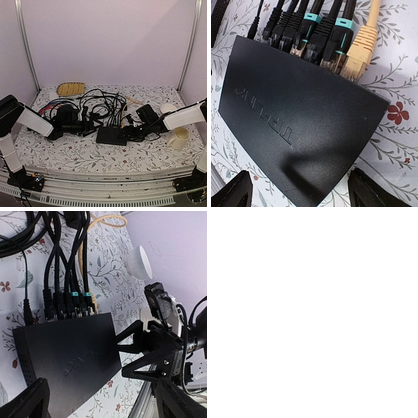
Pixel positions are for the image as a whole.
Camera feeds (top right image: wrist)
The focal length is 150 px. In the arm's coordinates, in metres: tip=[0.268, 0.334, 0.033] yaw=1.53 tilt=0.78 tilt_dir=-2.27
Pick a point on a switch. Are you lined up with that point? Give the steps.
Switch: at (297, 129)
Where the gripper would land if lowered straight down: (300, 177)
Error right in the image ≈ 0.001 m
Error up in the image ≈ 0.035 m
Image right, in the arm's axes = (cos(yaw), sin(yaw)) = (cos(1.53), sin(1.53)) = (0.041, 0.999)
Image up, in the arm's axes = (-sin(yaw), cos(yaw)) = (-0.999, 0.041)
Move = error right · image right + error up · image up = 0.001 · (0.041, 0.999) + 0.035 · (-0.999, 0.041) = (-0.035, 0.002) m
New position = tip + move = (0.268, 0.334) + (-0.035, 0.002) = (0.233, 0.336) m
Distance to move = √((-0.035)² + 0.002²) = 0.035 m
Lined up (within 0.02 m)? 0.035 ≥ 0.02, so no
